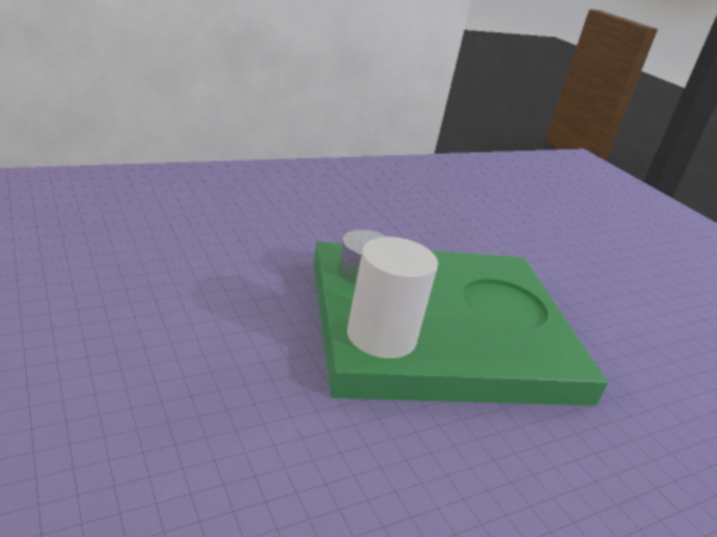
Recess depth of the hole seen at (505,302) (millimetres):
3 millimetres
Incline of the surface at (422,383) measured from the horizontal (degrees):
90°
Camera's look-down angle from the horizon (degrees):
31°
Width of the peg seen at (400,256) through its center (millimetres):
35 millimetres
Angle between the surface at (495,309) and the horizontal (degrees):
0°
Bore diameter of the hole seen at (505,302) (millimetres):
49 millimetres
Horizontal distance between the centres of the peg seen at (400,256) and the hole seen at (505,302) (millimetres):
86 millimetres
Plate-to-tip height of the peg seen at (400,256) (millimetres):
46 millimetres
